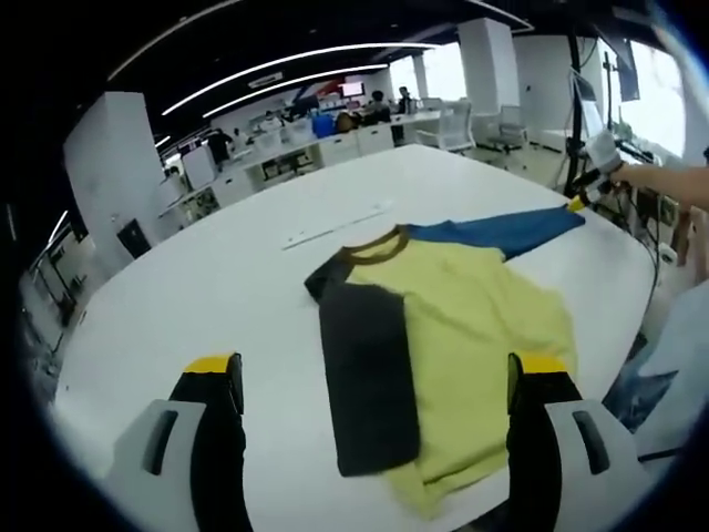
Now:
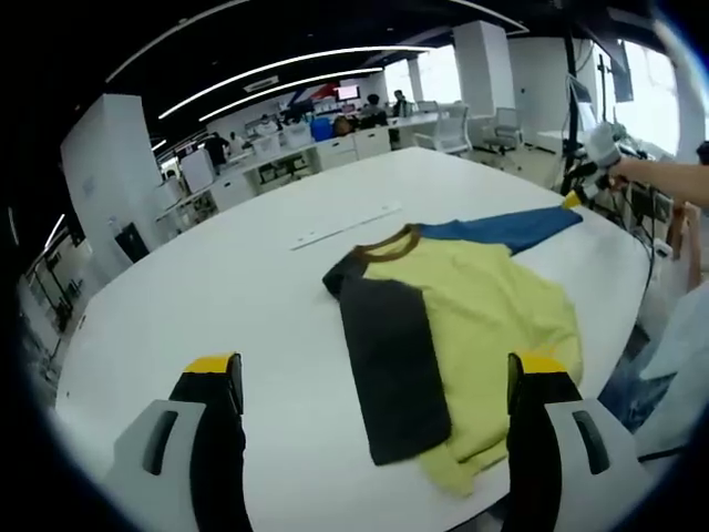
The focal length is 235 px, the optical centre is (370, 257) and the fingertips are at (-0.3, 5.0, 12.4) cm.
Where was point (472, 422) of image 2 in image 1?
[443, 442]
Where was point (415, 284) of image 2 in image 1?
[399, 289]
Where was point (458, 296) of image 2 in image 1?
[443, 303]
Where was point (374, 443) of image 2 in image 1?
[342, 454]
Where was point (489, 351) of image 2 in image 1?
[472, 363]
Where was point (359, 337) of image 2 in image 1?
[336, 344]
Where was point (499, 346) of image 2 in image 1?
[483, 357]
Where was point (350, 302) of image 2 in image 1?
[330, 307]
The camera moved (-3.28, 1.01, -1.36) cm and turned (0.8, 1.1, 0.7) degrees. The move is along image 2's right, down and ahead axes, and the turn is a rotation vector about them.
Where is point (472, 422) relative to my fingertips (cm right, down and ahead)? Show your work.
In image 1: (443, 442)
Lens distortion: too large to triangulate
Estimated depth ≈ 17.6 cm
Right of the camera ≈ 10.2 cm
Down from the camera ≈ 16.7 cm
From the fingertips = (right, down, depth) − fingertips = (10.2, 16.7, 17.6) − (-0.3, 5.0, 12.4) = (10.5, 11.7, 5.2) cm
Is that point where the fingertips would close? no
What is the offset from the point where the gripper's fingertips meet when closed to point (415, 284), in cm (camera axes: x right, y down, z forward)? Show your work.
In image 1: (399, 289)
Lens distortion: small
Corrected for the turn = (399, 289) rotated by (-0.8, -1.1, -0.7) degrees = (395, 292)
Parallax in x = 395 − 415 = -20 px
Pixels from centre = 395 − 370 = 25 px
Depth = (focal length × move right − pixels from centre × move ahead) / parallax = (235 × (-3.28) − 25 × (-1.36)) / (-20) = (-770.8 − (-34)) / (-20) = -736.8 / (-20) = 36.8 cm
Right of the camera = (x − centre x) × depth / focal length = (415 − 370) × 36.8 / 235 = 7.0 cm
Down from the camera = (y − centre y) × depth / focal length = (284 − 257) × 36.8 / 235 = 4.2 cm
From the fingertips = (right, down, depth) − fingertips = (7.0, 4.2, 36.8) − (-0.3, 5.0, 12.4) = (7.3, -0.8, 24.4) cm
Is that point where the fingertips would close? no
